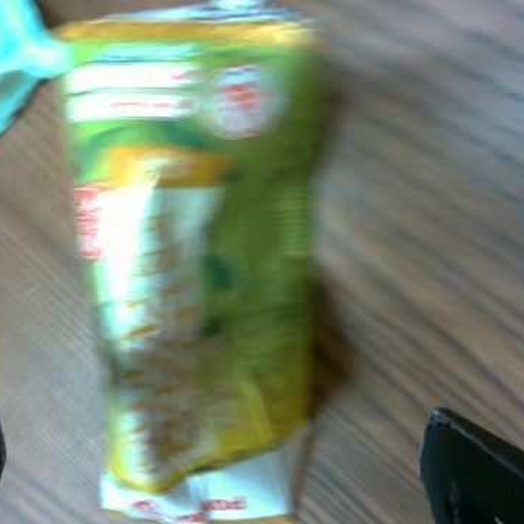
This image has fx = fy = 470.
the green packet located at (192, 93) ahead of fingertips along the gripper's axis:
1.0 in.
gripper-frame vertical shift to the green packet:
Up by 2.5 in.
